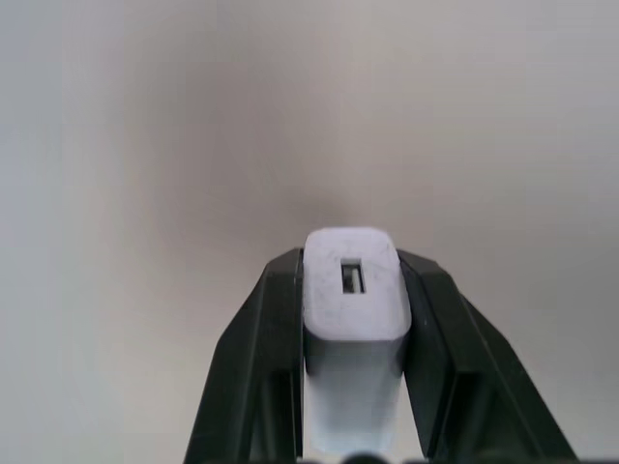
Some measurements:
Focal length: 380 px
How far is the white charger at pixel [355, 329] from where the picture was taken? 7.5 centimetres.
how far between point [288, 314] and point [323, 308] 1.2 centimetres.
Tell me how far into the scene point [338, 358] sits, measured from the camera. 7.7 centimetres.
